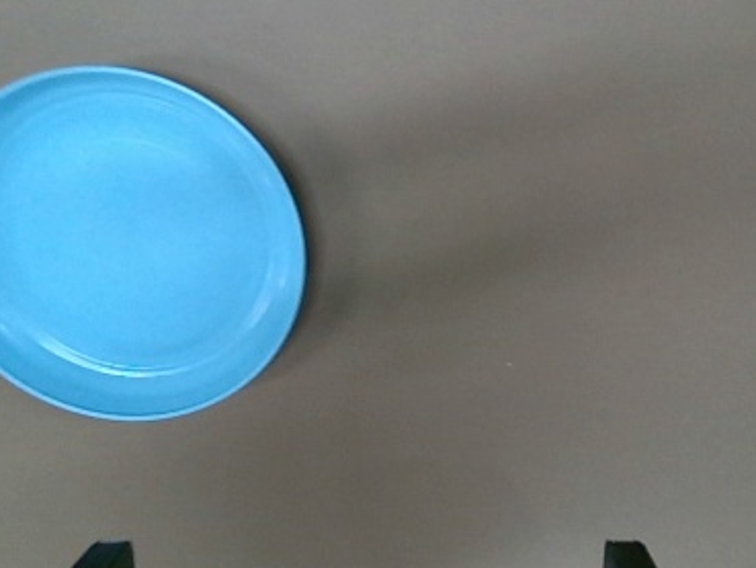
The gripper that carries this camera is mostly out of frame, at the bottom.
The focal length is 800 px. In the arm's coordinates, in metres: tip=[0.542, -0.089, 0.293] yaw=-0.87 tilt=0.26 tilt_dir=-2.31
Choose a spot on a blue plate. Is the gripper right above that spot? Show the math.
Blue plate: at (113, 238)
Going straight down, the gripper lands at: (382, 189)
Error right in the picture ≈ -0.149 m
Error up in the picture ≈ -0.021 m
Picture right, in the arm's axes = (cos(yaw), sin(yaw)) = (cos(-0.87), sin(-0.87)) = (0.645, -0.764)
Picture up, in the arm's axes = (-sin(yaw), cos(yaw)) = (0.764, 0.645)
Move = error right × picture right + error up × picture up = -0.149 × (0.645, -0.764) + (-0.021) × (0.764, 0.645) = (-0.112, 0.100) m
New position = tip + move = (0.542, -0.089) + (-0.112, 0.100) = (0.430, 0.011) m
Distance to move = √((-0.112)² + 0.100²) = 0.150 m
Lined up (within 0.02 m)? 0.150 ≥ 0.02, so no
